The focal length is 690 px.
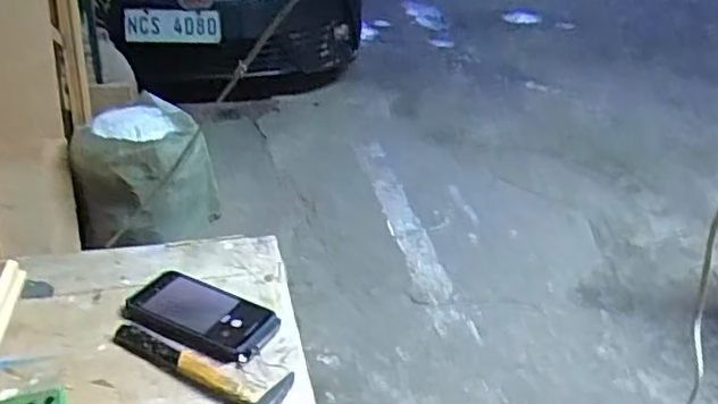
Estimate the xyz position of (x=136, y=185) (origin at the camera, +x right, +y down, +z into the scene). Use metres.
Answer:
(-0.509, -0.038, 1.587)

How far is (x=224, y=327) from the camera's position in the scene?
0.763 m

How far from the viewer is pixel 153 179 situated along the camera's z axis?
157.1 cm

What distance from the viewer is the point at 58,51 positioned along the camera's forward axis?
1.724 meters

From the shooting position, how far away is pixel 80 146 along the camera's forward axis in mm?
1625

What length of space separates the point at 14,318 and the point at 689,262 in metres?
2.239

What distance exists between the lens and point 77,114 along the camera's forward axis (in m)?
1.804

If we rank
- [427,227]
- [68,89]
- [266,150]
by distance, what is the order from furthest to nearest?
1. [266,150]
2. [427,227]
3. [68,89]

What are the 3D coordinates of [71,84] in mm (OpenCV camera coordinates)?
(-739, -302, 1778)

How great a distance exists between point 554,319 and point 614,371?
0.853 feet

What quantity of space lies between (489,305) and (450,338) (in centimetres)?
23.1

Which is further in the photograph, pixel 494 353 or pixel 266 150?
pixel 266 150

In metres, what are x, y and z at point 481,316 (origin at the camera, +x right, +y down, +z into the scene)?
(0.374, 0.350, 2.123)

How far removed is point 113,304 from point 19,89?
1.042 metres

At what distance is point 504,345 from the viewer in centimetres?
203.0

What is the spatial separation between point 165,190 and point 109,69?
2.315 feet

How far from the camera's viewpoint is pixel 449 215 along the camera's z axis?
7.914ft

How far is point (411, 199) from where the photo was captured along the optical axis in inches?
97.85

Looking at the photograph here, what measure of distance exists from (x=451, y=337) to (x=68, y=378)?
4.770ft

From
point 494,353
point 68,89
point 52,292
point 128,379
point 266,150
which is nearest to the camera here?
point 128,379

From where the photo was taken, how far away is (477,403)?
5.877 ft

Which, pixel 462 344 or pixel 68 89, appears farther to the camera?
pixel 462 344

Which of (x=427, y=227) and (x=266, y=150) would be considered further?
(x=266, y=150)
